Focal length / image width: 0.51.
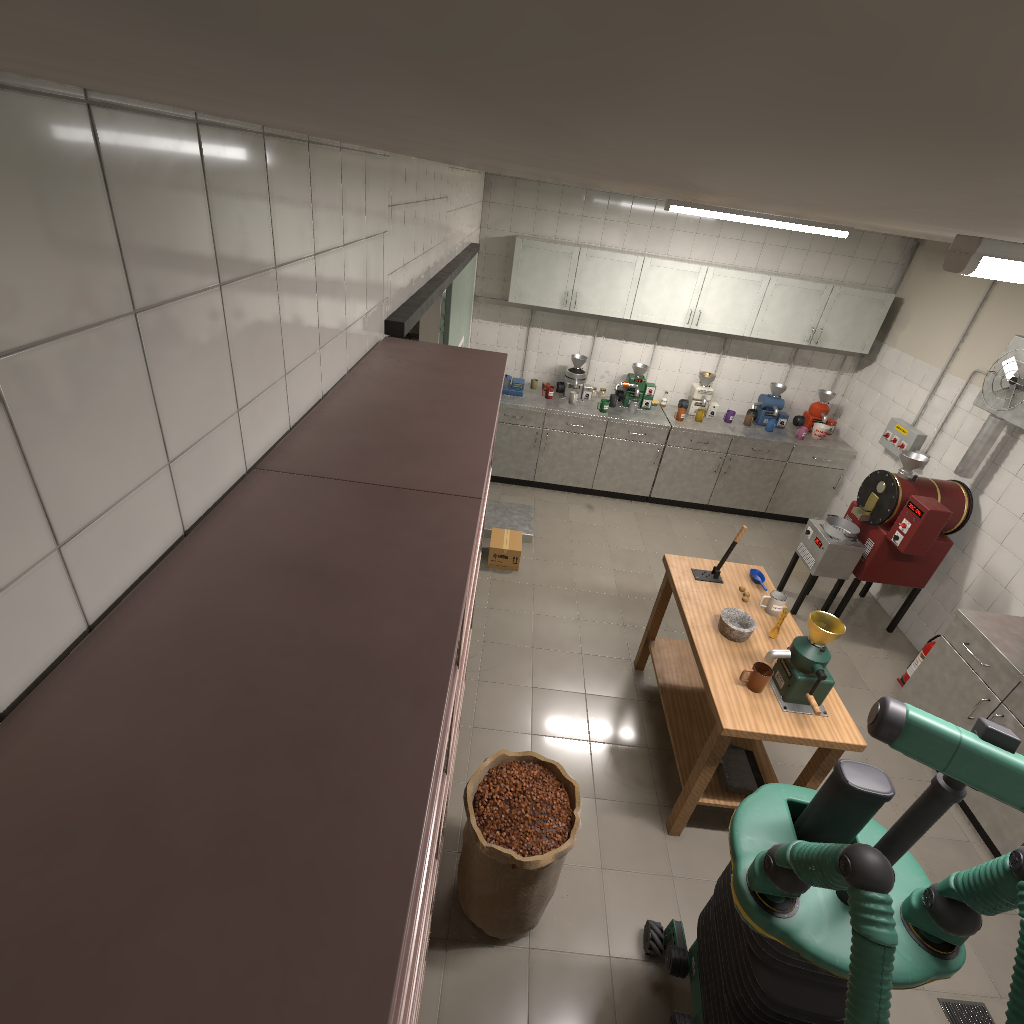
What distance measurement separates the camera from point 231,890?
430 mm

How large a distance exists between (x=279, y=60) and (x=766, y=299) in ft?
17.579

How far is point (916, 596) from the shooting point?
159.51 inches

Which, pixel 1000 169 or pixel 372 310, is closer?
pixel 1000 169

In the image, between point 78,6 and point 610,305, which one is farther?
point 610,305

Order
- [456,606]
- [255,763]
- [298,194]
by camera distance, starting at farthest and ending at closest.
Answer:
[298,194] > [456,606] > [255,763]

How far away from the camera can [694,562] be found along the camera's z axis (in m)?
3.148

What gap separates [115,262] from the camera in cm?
60.4

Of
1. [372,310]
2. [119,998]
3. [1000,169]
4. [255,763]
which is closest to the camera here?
[1000,169]

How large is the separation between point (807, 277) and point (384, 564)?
5.453 meters

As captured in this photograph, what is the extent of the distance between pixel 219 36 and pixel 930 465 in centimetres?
527.6

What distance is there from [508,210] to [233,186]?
14.620 feet

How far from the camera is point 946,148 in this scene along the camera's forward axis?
0.143m

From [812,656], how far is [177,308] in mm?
2381

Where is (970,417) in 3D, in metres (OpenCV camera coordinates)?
(3.319, -0.684, 3.911)

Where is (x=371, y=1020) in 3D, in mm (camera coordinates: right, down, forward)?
(-98, 353, 376)

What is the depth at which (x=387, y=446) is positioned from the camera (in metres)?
1.132

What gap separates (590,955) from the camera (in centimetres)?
220.3

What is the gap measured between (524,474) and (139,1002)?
199.44 inches

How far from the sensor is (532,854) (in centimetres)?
189.4

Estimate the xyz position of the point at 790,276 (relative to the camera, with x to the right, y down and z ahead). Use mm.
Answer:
(2457, -2078, 4767)

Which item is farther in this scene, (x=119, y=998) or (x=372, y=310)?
(x=372, y=310)

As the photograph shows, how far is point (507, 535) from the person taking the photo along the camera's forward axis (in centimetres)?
435.3
